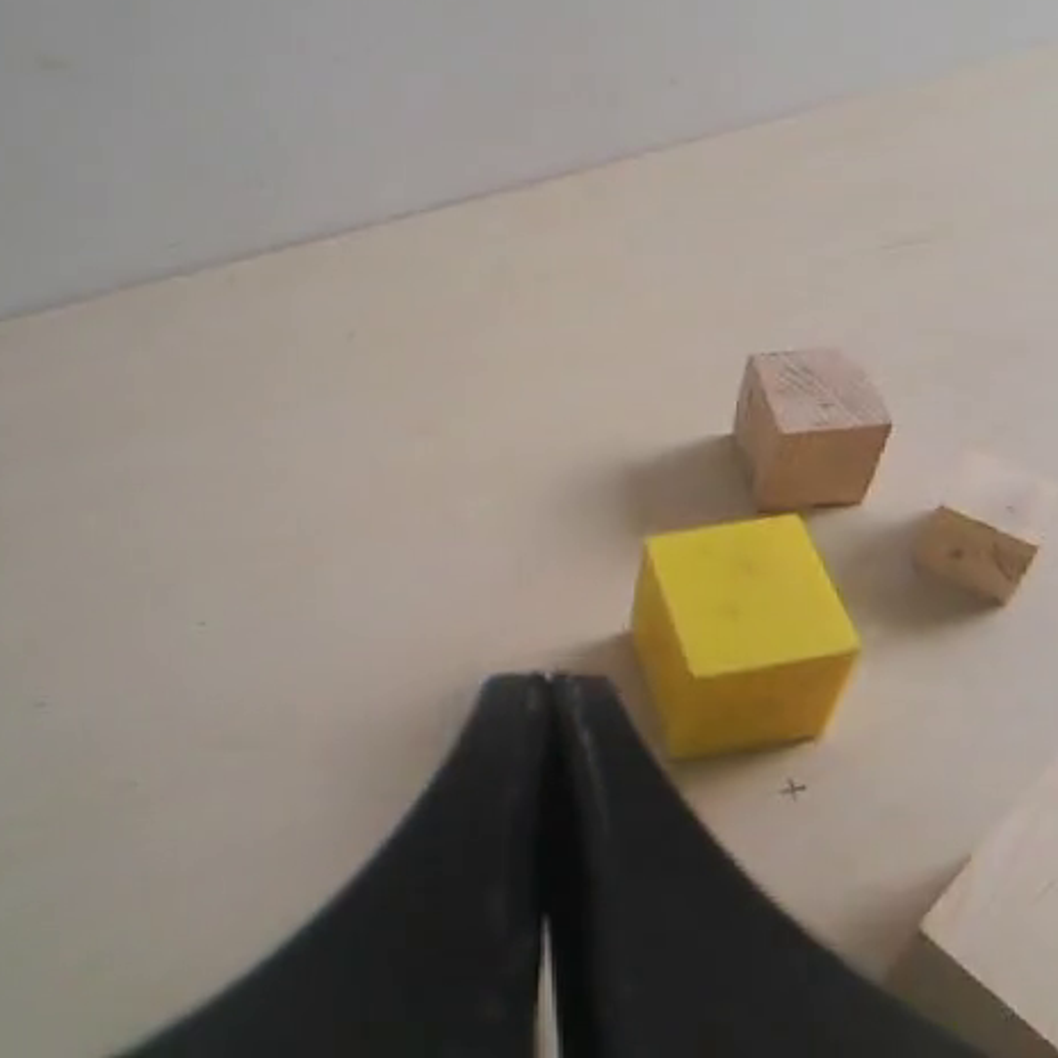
<question>How big is the smallest tan wooden cube at (979, 539) along its longest side?</question>
<answer>about 53mm</answer>
<question>Tell which is farther away: the smallest tan wooden cube at (979, 539) or the yellow cube at (746, 641).</question>
<answer>the smallest tan wooden cube</answer>
<question>how far apart the smallest tan wooden cube at (979, 539) and the yellow cube at (746, 641)</question>
<answer>about 132mm</answer>
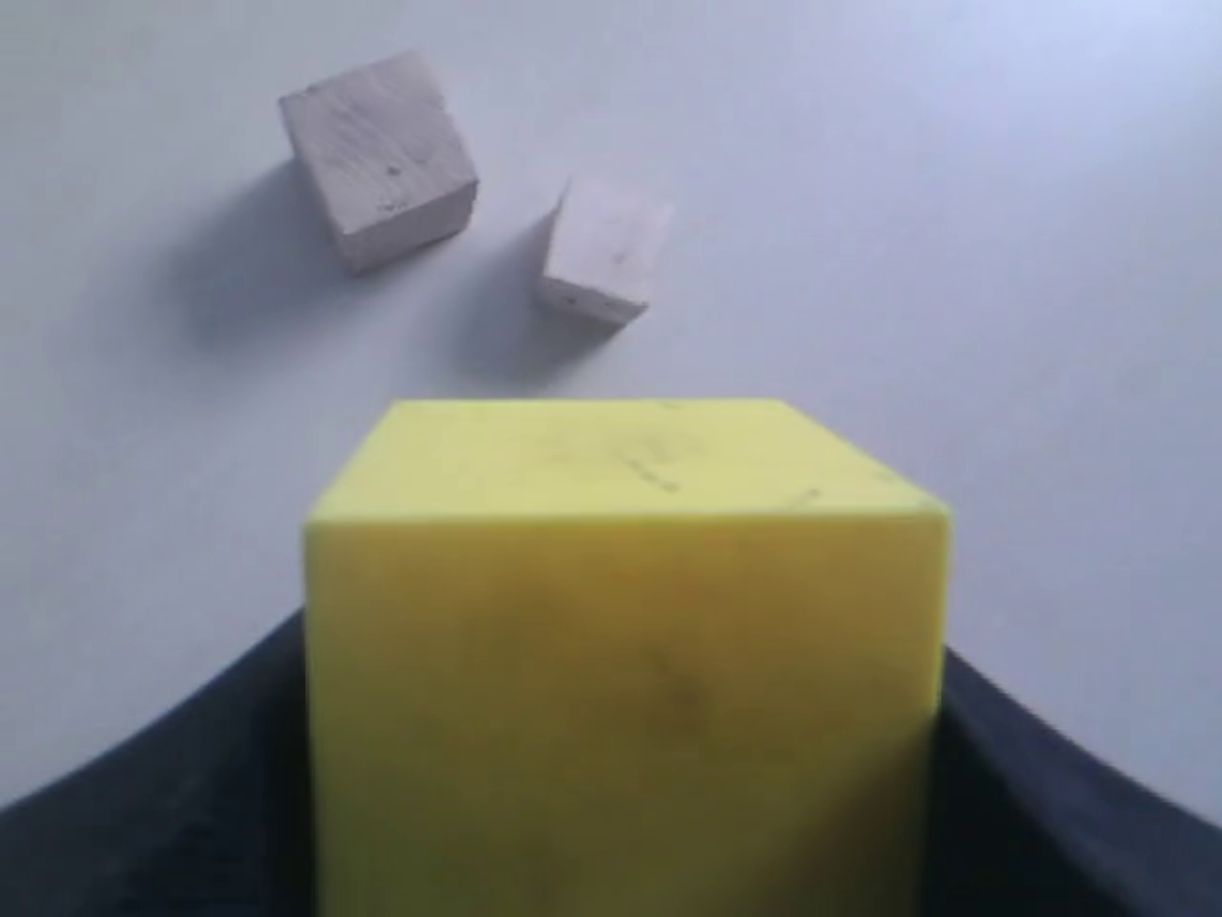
<question>Tell which is farther away: the pale whitish largest cube at (379, 148) or the yellow cube at (625, 639).</question>
<answer>the pale whitish largest cube</answer>
<question>how far apart the pale whitish largest cube at (379, 148) and the yellow cube at (625, 639)</question>
<answer>about 258mm</answer>
